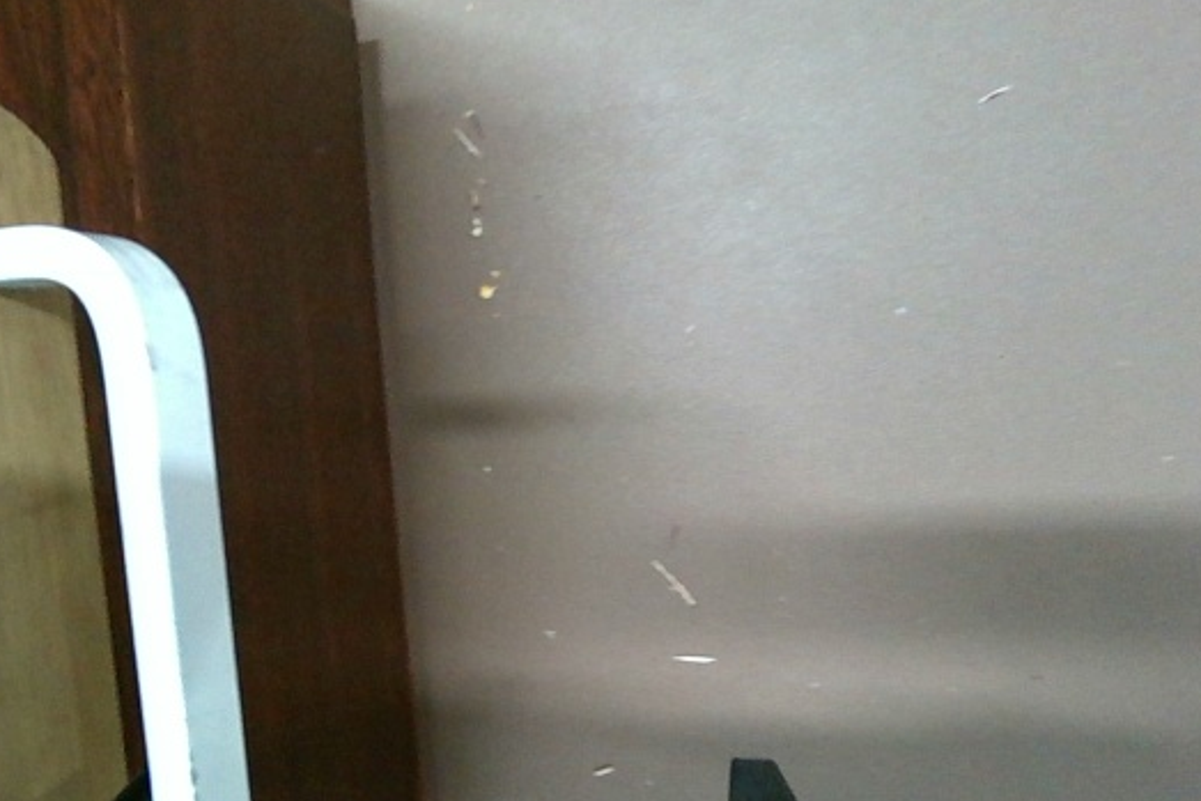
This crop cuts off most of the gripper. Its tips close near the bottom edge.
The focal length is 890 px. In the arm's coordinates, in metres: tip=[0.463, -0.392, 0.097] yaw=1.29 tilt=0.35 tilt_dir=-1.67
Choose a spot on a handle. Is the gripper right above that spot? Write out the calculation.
Handle: pixel (164, 572)
Where the gripper would land: (611, 604)
Gap right in the image ≈ -0.028 m
Gap up in the image ≈ 0.049 m
Image right, in the arm's axes = (cos(yaw), sin(yaw)) = (cos(1.29), sin(1.29)) = (0.277, 0.961)
Image up, in the arm's axes = (-sin(yaw), cos(yaw)) = (-0.961, 0.277)
Move = gap right · image right + gap up · image up = -0.028 · (0.277, 0.961) + 0.049 · (-0.961, 0.277) = (-0.055, -0.013) m
Target = tip + move = (0.463, -0.392) + (-0.055, -0.013) = (0.408, -0.405) m
Length of the move = √((-0.055)² + (-0.013)²) = 0.057 m
Lined up (within 0.02 m)? 0.057 ≥ 0.02, so no
